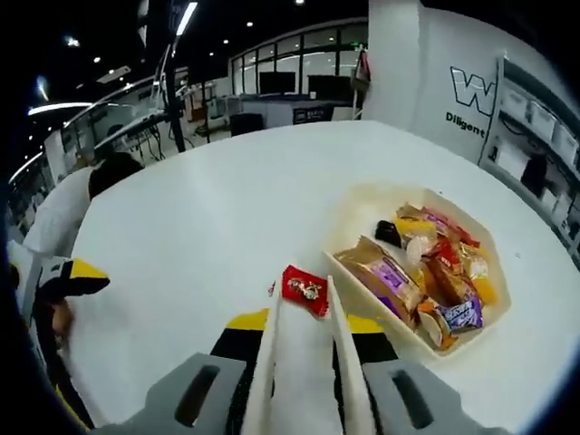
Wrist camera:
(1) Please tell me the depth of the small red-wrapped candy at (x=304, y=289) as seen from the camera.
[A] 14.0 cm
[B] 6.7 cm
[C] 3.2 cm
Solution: [A] 14.0 cm
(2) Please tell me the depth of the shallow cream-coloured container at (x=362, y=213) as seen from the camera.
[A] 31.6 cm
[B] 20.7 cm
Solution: [B] 20.7 cm
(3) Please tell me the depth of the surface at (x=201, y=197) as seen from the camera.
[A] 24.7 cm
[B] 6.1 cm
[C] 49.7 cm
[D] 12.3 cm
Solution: [A] 24.7 cm
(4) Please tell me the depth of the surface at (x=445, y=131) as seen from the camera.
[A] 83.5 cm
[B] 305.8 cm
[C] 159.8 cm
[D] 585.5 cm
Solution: [C] 159.8 cm
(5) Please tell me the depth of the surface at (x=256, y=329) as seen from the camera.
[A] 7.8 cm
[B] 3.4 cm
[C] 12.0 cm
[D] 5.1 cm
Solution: [A] 7.8 cm
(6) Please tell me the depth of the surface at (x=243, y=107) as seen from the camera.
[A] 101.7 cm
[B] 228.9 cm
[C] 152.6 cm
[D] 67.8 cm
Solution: [B] 228.9 cm
